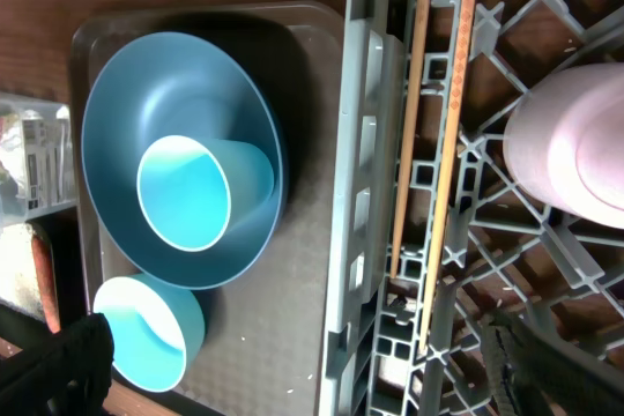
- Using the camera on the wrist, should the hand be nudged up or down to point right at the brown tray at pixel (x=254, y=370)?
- down
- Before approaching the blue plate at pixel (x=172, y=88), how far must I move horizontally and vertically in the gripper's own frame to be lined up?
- left: 10 cm, up: 3 cm
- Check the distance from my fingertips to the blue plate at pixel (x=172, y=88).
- 29 cm
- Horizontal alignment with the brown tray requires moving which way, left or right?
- left
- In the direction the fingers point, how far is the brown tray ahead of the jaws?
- 20 cm
